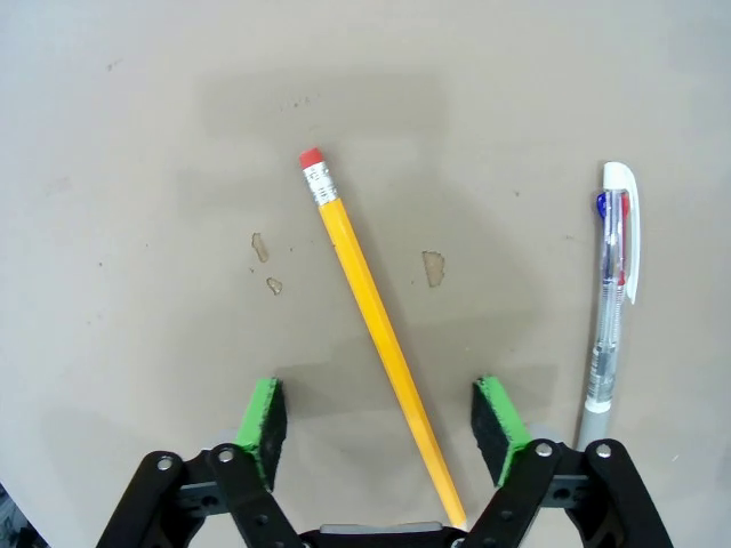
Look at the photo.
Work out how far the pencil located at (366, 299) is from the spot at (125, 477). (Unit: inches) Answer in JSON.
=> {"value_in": 6.8}
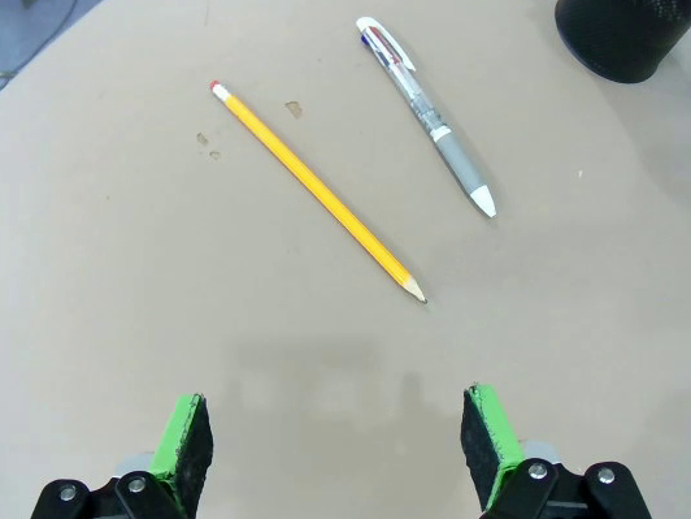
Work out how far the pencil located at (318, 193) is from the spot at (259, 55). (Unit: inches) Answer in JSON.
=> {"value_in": 4.1}
